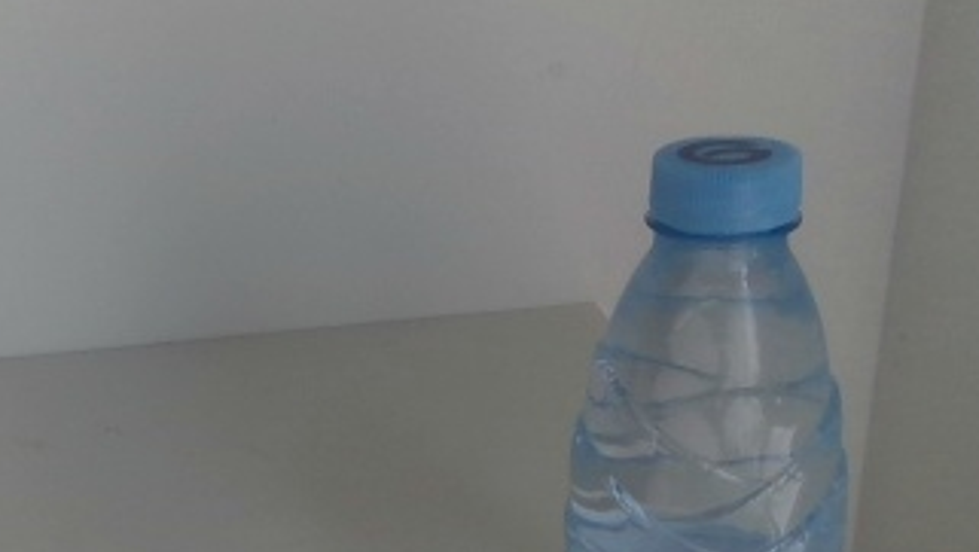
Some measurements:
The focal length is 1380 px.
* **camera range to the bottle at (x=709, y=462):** 0.314 m
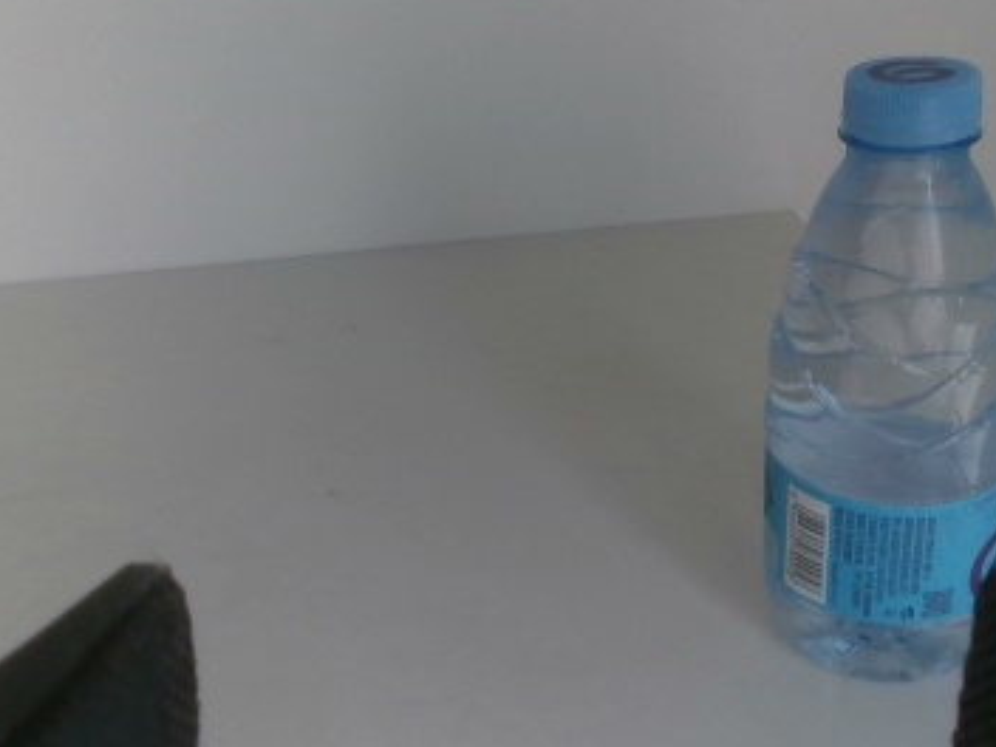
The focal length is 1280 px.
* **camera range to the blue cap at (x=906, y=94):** 0.298 m
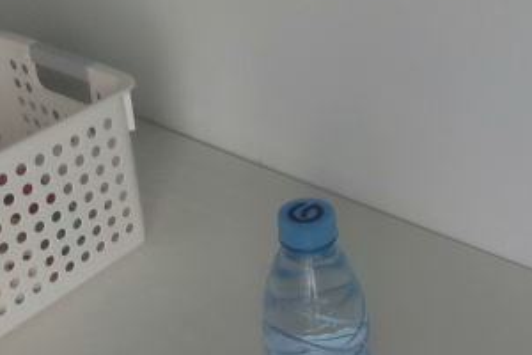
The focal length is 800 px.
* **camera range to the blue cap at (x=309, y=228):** 0.416 m
